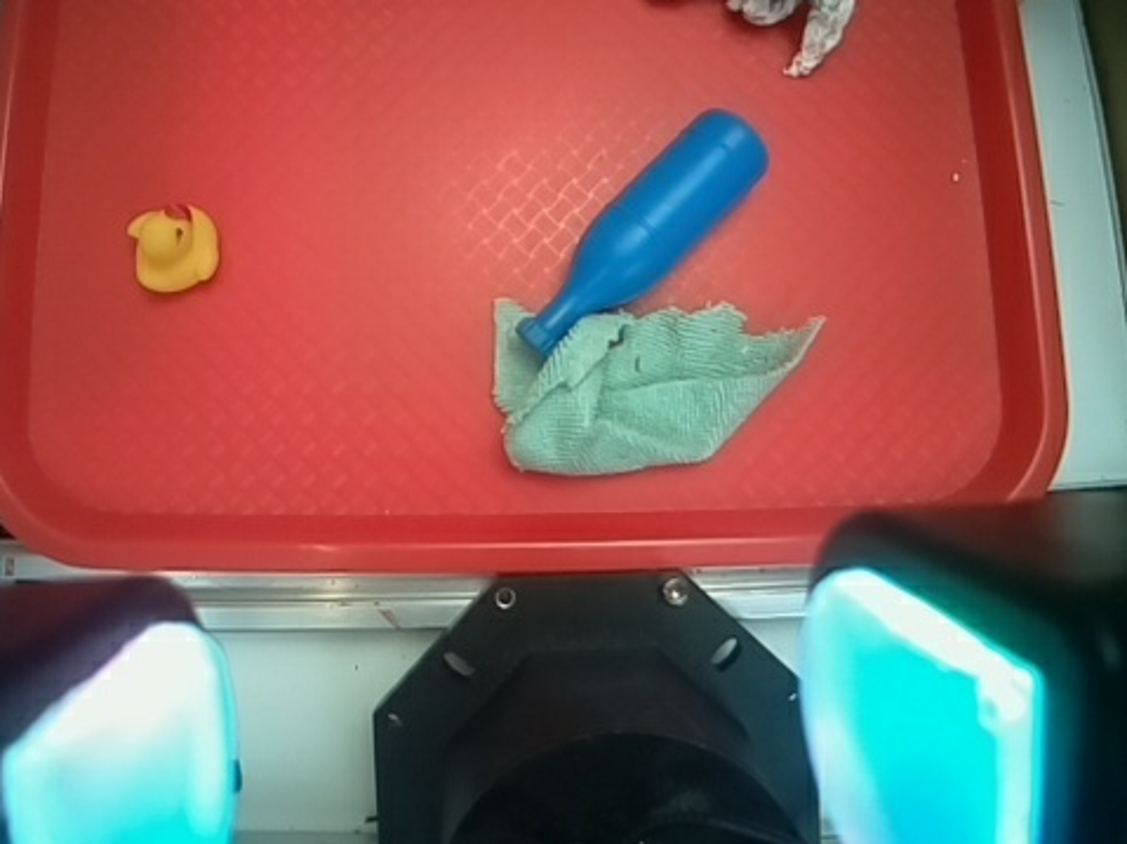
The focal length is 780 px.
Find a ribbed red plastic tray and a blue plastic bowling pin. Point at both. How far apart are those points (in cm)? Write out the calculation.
Ribbed red plastic tray: pixel (401, 22), depth: about 31.3 cm
Blue plastic bowling pin: pixel (650, 226), depth: about 27.7 cm
Gap in the image plane: about 12.9 cm
Depth gap = 31.3 - 27.7 = 3.6 cm
Total distance = sqrt(gap in the image plane^2 + depth gap^2) = sqrt(12.9^2 + 3.6^2) = 13.4 cm
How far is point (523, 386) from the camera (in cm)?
29.2
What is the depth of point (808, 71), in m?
0.313
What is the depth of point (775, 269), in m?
0.305
